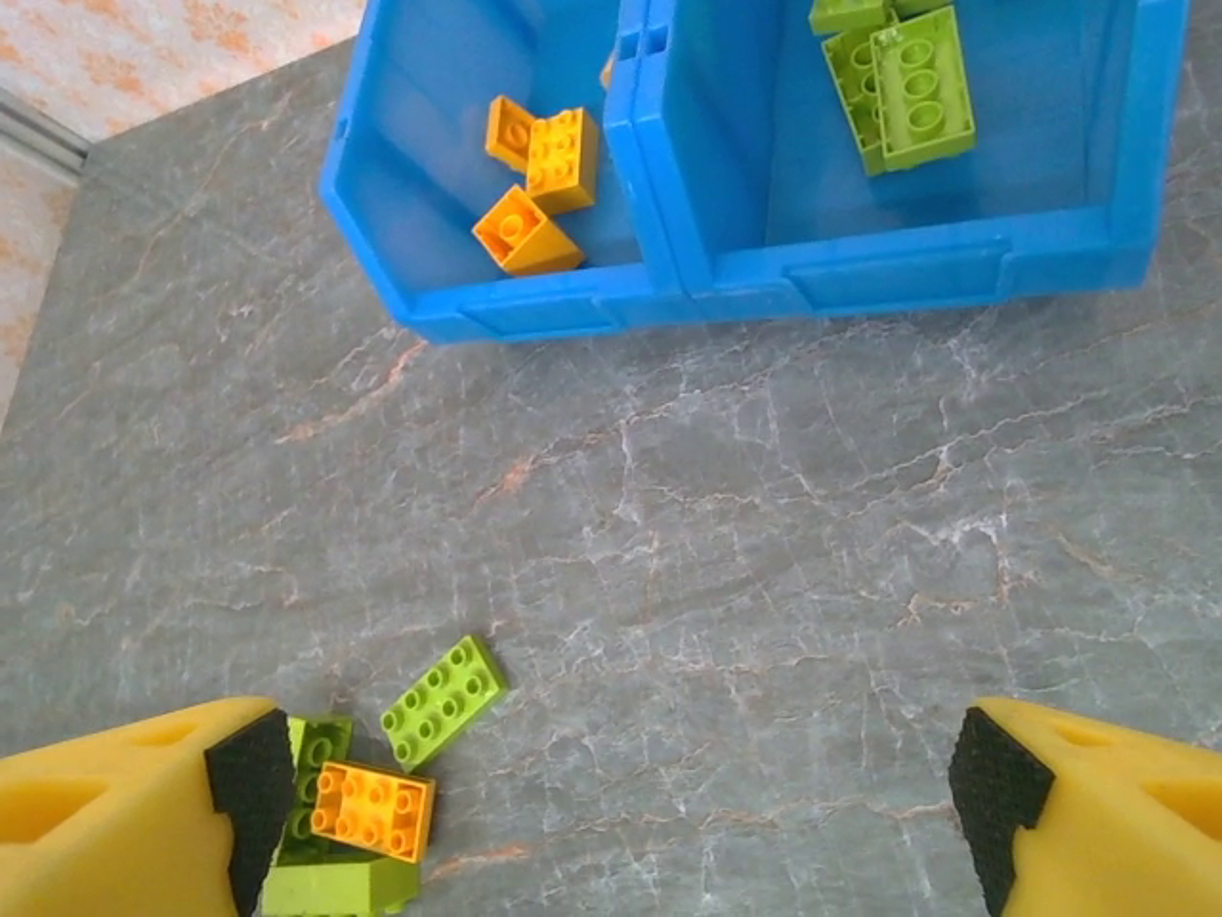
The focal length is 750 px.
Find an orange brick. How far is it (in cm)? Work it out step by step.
Position in the image: (373, 809)
Edge pixels: (365, 848), (381, 770)
Apparent size = sqrt((381 - 365)**2 + (848 - 770)**2) = 80 px
Real size ~ 3.3 cm
Distance from the camera = focal length * real size / apparent size = 750 * 3.3 / 80 = 30.9 cm
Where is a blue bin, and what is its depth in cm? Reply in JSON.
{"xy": [575, 308], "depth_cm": 32.6}
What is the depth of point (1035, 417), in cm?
27.2
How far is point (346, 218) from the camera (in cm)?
32.3
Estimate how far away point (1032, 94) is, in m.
0.301
